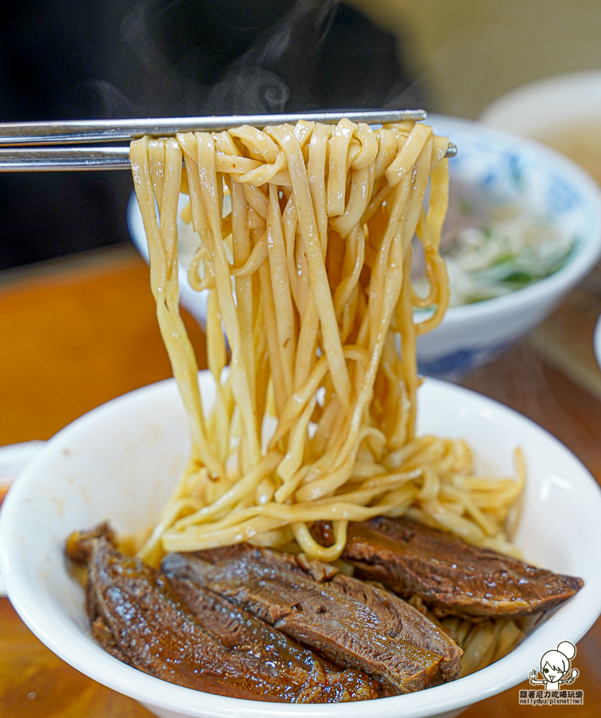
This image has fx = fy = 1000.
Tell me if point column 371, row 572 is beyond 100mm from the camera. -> yes
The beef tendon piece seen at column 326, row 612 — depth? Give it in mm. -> Roughly 244mm.
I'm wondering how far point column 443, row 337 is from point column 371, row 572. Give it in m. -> About 0.098m apart.
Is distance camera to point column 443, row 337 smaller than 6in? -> no
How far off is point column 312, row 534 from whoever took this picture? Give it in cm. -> The depth is 27.0cm.
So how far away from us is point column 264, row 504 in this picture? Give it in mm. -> I'd say 271mm.
